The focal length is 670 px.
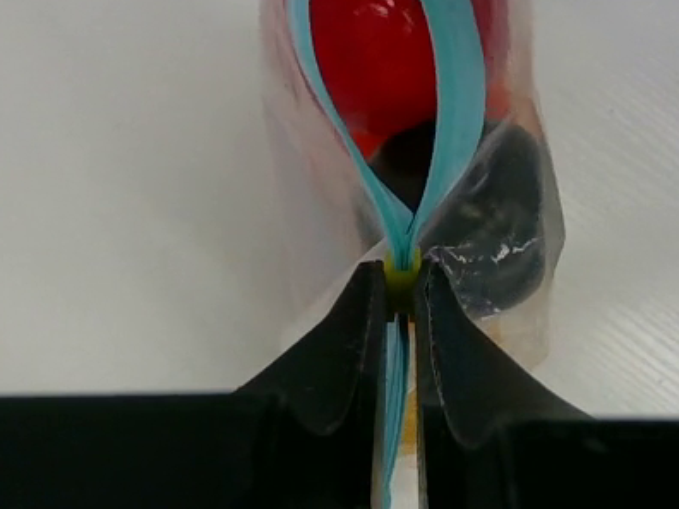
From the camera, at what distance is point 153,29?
1.072 feet

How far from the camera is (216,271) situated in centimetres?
30.1

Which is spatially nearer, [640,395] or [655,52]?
[640,395]

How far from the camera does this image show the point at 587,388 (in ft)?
0.93

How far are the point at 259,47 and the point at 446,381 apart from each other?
270 mm

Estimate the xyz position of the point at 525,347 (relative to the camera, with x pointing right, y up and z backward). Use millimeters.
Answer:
(80, -39, -285)

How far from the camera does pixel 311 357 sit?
0.09m

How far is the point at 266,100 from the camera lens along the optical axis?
12.43 inches

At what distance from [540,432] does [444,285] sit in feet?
0.31

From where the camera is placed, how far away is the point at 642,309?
28.9 centimetres

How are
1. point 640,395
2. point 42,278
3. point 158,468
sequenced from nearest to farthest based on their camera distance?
point 158,468
point 640,395
point 42,278

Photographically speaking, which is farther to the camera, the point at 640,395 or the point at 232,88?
the point at 232,88

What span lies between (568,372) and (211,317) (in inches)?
6.11

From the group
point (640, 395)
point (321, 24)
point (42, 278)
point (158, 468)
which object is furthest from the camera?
point (42, 278)

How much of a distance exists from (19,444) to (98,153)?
301 mm

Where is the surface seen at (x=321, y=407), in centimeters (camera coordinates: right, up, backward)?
(-0.2, -1.7, -7.5)

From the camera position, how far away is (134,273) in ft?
0.99

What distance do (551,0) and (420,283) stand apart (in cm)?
25.0

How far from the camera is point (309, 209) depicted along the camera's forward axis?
0.30 metres

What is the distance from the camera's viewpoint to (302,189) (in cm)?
30.7

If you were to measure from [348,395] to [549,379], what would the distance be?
22.7 cm

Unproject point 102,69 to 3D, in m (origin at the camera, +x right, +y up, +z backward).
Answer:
(-0.114, 0.089, -0.324)

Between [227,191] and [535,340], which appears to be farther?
[227,191]
